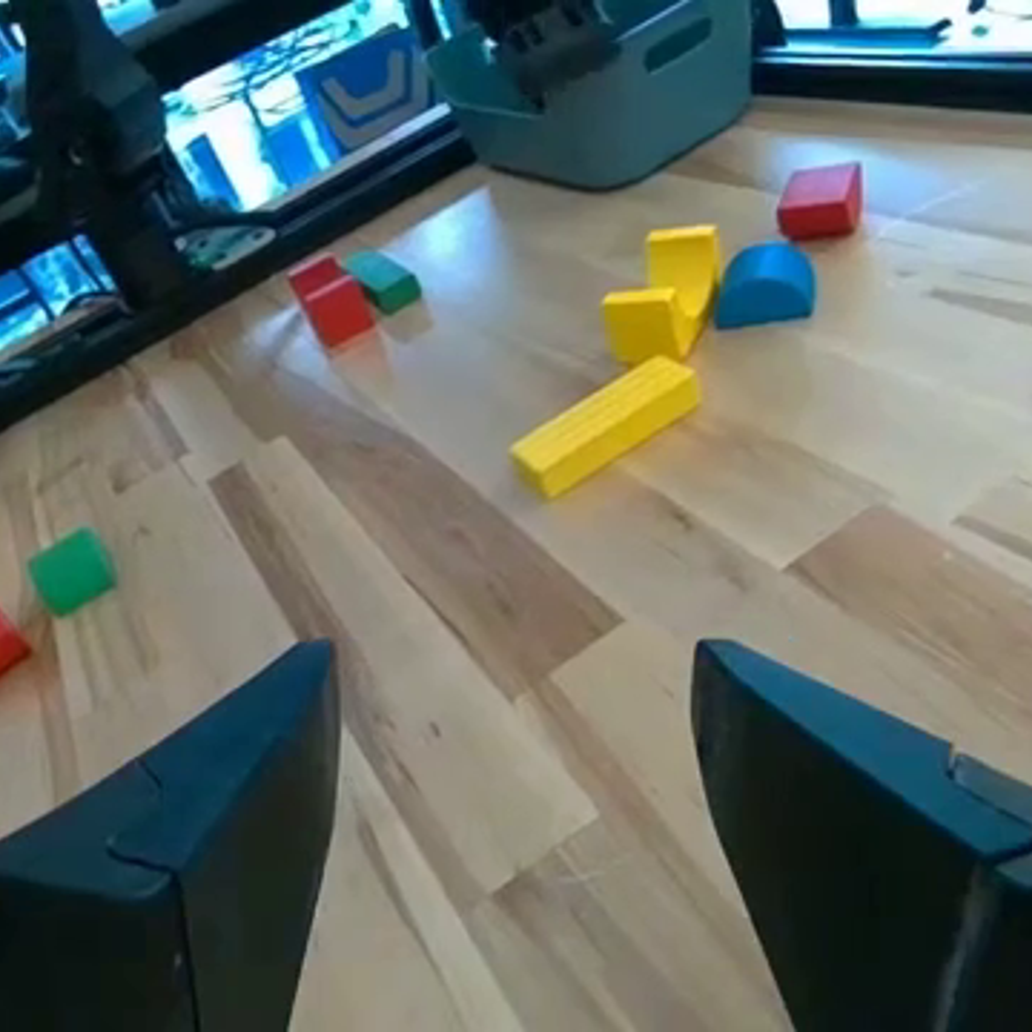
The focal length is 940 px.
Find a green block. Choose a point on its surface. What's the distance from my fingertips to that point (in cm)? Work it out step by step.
Where the fingertips would meet: pixel (530, 677), depth ≈ 10.9 cm
Green block: pixel (73, 571), depth ≈ 40.5 cm
Forward = object depth − fingertip depth = 40.5 − 10.9 = 29.6 cm
Right of the fingertips ≈ -16.9 cm
Down from the fingertips ≈ 0.5 cm
Distance = √(forward² + right² + down²) = √(29.6² + (-16.9)² + 0.5²) = 34.1 cm
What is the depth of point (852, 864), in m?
0.07
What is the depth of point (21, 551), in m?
0.47
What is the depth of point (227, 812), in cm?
6.7
